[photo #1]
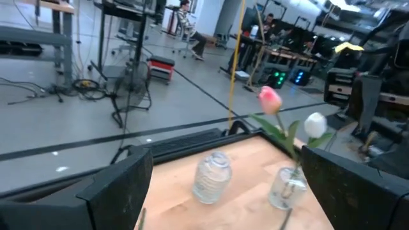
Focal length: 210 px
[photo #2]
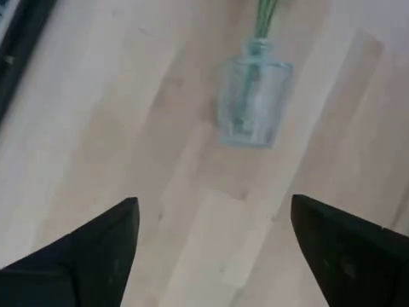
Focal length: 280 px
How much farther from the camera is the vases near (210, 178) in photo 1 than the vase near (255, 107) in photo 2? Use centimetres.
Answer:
9.6 centimetres.
